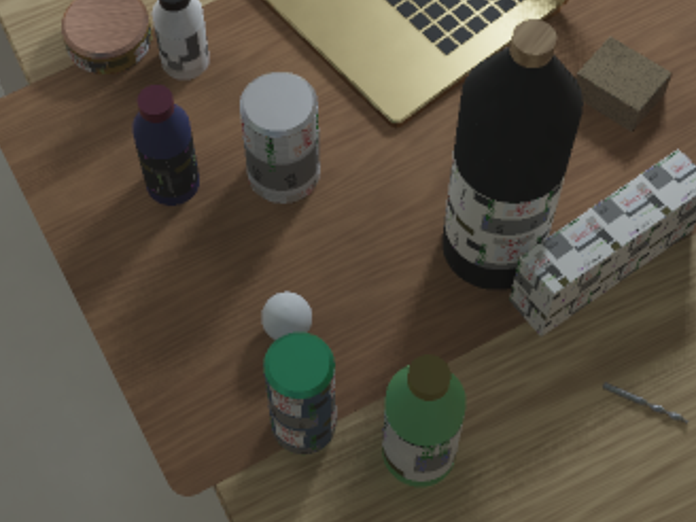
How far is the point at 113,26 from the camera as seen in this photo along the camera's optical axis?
4.223ft

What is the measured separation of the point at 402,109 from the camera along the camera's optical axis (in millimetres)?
1273

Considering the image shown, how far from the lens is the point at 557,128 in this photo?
3.255 ft

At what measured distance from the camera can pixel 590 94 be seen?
4.174ft

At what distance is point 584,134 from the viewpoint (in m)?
1.27

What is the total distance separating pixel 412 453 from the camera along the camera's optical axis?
3.467 feet

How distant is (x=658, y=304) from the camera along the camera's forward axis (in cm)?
120.0

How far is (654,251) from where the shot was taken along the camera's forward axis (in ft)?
3.94

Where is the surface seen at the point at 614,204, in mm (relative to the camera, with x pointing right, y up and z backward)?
(216, 47, -1145)

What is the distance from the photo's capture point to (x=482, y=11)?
1.32 m

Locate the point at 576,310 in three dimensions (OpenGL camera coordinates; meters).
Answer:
(0.191, -0.041, -1.191)
